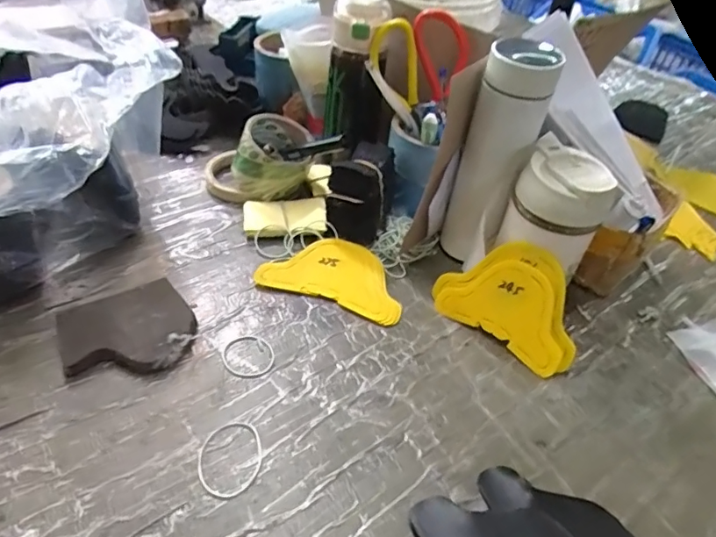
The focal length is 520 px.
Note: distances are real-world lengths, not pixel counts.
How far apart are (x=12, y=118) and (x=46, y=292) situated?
0.160 m

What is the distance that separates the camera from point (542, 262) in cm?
48.1

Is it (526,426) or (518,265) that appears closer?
(526,426)

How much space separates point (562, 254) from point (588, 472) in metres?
0.192

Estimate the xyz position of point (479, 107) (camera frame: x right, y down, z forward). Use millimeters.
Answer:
(114, -150, 485)

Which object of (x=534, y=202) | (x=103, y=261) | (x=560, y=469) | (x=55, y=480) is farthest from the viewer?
(x=103, y=261)

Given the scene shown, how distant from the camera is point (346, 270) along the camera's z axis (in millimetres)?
553

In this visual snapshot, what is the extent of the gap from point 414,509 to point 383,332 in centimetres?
16.9

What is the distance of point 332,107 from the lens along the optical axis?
64.4 centimetres

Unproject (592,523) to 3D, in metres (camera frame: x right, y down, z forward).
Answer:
(0.172, 0.186, 0.379)

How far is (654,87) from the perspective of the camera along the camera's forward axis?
0.975m

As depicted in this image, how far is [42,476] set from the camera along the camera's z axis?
0.370 metres

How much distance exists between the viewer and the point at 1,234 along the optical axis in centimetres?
43.8

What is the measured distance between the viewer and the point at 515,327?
0.492m

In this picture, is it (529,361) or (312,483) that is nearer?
(312,483)

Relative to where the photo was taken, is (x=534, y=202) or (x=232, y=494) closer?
(x=232, y=494)

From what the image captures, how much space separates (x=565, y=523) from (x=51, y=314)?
0.459m

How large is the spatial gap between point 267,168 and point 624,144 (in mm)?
405

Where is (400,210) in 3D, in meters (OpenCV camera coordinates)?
(0.051, -0.070, 0.626)

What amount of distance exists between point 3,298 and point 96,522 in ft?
0.782

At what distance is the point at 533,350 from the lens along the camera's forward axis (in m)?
0.485

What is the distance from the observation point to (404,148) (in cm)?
58.3

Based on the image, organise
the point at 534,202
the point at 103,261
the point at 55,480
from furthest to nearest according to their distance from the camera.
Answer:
1. the point at 103,261
2. the point at 534,202
3. the point at 55,480
